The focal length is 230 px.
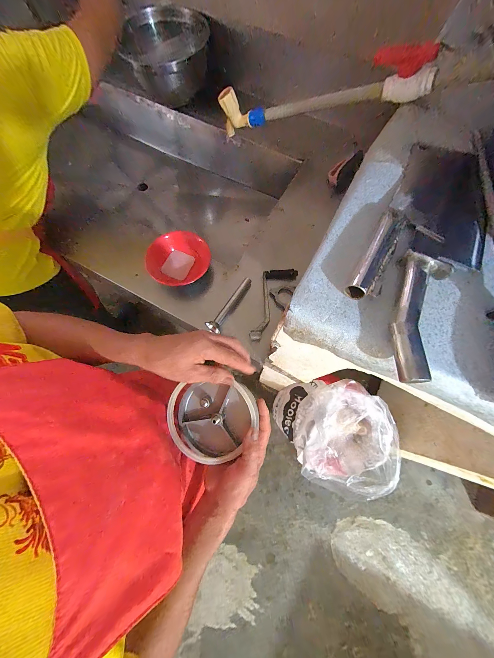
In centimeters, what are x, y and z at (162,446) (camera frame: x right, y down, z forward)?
(-10.8, 15.0, 29.4)

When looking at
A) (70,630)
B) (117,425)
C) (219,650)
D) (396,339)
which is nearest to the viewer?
(70,630)

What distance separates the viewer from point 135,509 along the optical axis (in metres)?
0.218

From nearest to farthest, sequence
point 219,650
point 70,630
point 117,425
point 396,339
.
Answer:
point 70,630, point 396,339, point 117,425, point 219,650

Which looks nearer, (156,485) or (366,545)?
(156,485)

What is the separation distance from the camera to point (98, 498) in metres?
0.197

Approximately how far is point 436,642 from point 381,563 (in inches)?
14.16

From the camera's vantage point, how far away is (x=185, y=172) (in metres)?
0.995

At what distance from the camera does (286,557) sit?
1140 millimetres

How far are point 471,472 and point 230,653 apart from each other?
1340 mm

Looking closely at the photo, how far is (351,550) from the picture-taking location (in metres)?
1.132

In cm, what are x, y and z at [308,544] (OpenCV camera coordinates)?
(30.9, 107.3, 115.2)

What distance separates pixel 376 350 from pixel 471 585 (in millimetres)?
1736

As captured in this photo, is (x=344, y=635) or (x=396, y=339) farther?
(x=344, y=635)

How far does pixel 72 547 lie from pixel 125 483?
2.24 inches

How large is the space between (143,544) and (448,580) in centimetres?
171.2

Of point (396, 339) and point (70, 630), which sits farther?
point (396, 339)

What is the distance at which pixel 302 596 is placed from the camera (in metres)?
1.099

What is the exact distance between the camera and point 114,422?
0.259 m

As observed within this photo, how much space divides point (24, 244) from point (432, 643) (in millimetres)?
2205

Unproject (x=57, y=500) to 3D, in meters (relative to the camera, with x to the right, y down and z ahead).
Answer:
(-0.145, 0.131, 0.177)

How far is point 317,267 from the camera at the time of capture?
282mm

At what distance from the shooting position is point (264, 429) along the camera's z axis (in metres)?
0.362
